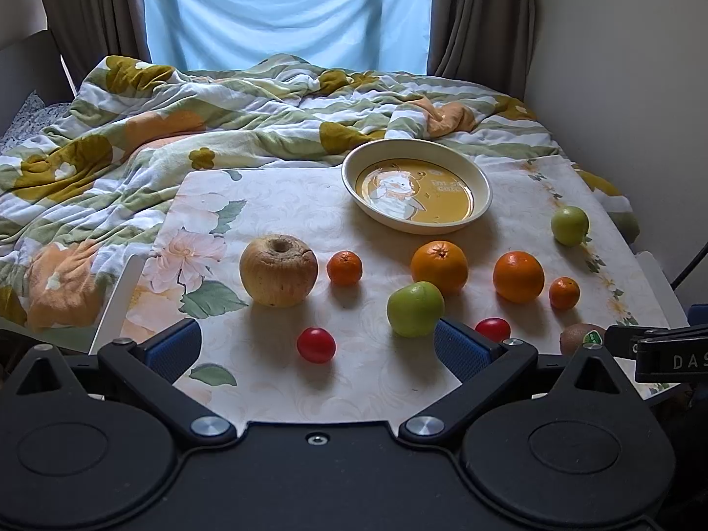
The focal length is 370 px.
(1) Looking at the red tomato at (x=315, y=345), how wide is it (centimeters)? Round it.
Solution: about 3 centimeters
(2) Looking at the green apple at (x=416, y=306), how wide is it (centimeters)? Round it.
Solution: about 5 centimeters
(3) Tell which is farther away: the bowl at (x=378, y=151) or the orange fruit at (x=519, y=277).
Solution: the bowl
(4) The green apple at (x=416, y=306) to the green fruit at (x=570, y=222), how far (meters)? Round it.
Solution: about 0.26 meters
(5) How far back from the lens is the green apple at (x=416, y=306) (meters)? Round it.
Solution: about 0.30 meters
